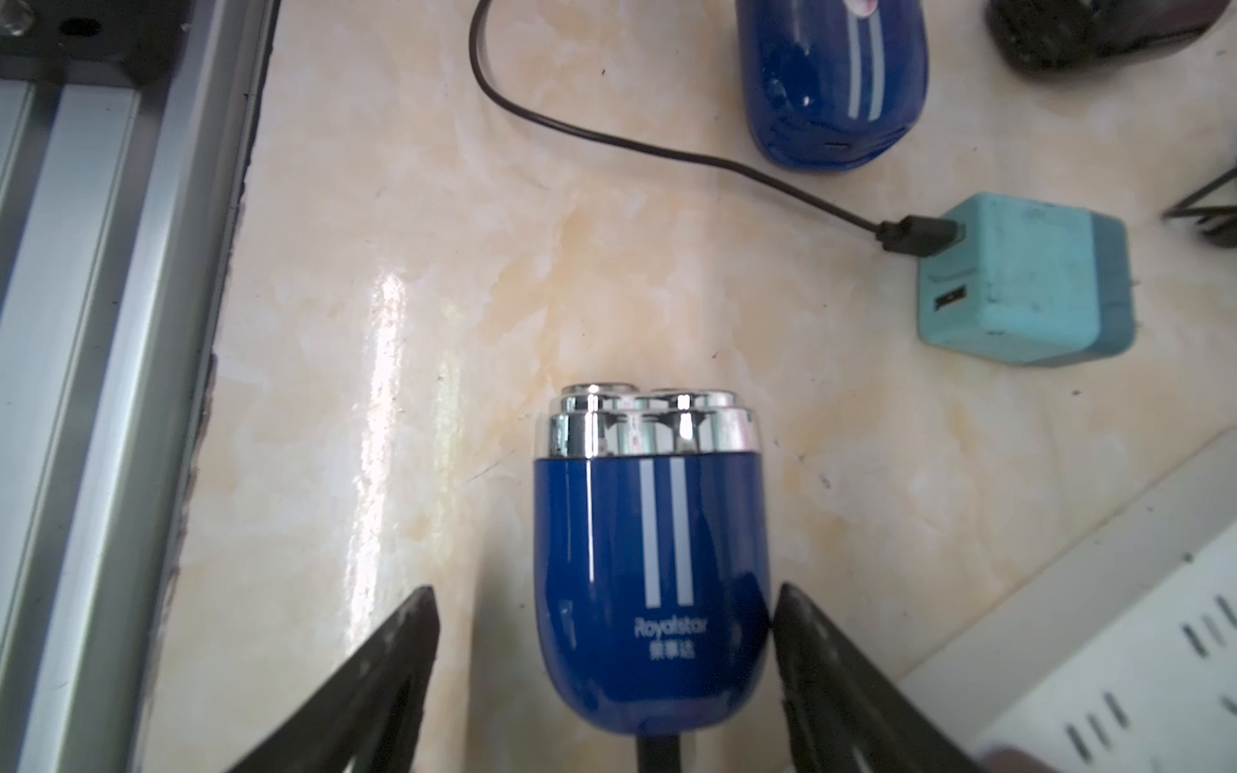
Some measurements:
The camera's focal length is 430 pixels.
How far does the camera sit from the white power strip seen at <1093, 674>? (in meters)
0.113m

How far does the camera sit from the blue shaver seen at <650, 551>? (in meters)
0.086m

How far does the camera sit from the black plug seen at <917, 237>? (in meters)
0.133m

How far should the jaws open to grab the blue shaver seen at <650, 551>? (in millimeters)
51mm

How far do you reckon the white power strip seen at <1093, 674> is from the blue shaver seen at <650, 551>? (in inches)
5.1in

